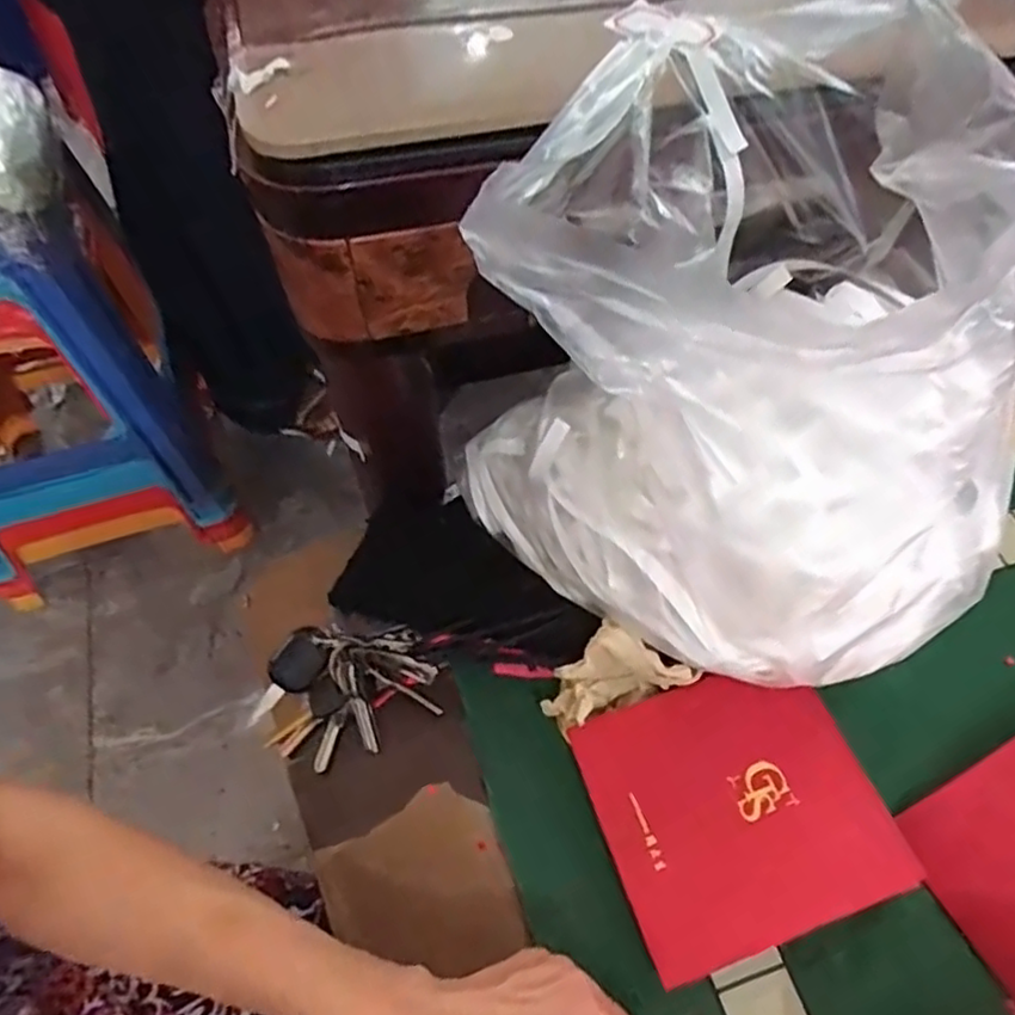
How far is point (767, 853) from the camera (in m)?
0.413
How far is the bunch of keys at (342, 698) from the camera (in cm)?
48.1
